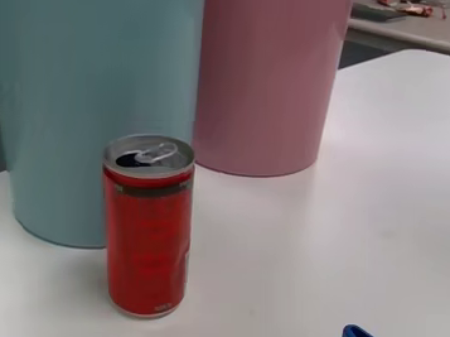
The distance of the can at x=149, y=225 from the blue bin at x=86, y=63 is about 10.5 cm.
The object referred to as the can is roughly 11.2 cm long.
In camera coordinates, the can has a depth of 27.3 cm.
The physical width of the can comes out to 4.9 cm.
